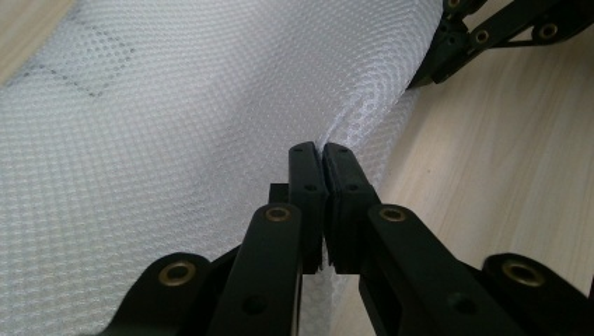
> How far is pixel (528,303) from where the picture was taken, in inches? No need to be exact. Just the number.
2
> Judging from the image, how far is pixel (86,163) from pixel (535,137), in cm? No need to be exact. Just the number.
24
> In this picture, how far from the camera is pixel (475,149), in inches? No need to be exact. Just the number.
7
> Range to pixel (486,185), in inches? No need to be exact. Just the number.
6
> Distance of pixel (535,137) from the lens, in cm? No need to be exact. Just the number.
17
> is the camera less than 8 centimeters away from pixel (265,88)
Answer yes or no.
No
